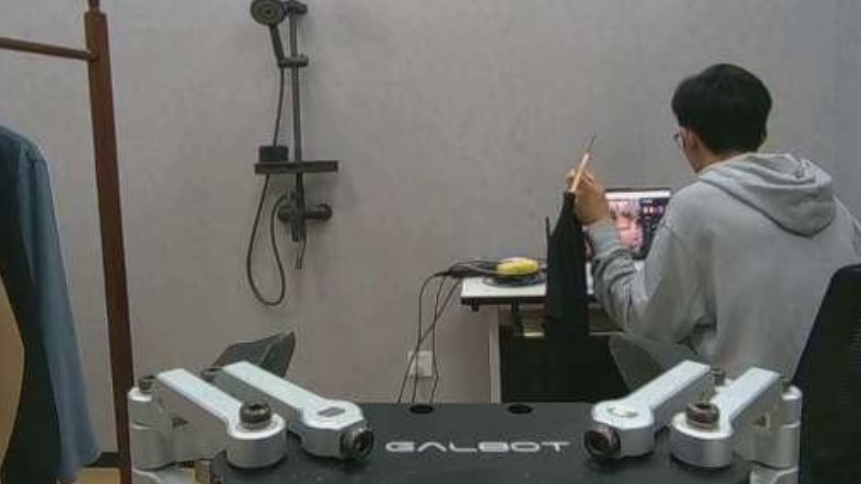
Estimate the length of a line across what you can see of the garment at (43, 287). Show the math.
True span ≈ 63.1 cm
Edges: (4, 128), (88, 464)
Span in the image = sqrt((88 - 4)^2 + (464 - 128)^2) = 346 px
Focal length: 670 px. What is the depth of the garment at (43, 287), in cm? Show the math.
Distance = focal length * true span / span in the image = 670 * 63.1 / 346 = 122.2 cm
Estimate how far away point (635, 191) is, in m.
2.13
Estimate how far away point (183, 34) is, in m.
2.41
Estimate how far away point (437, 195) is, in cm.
235.3
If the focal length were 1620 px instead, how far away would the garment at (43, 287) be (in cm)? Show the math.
Distance = focal length * true span / span in the image = 1620 * 63.1 / 346 = 295.4 cm
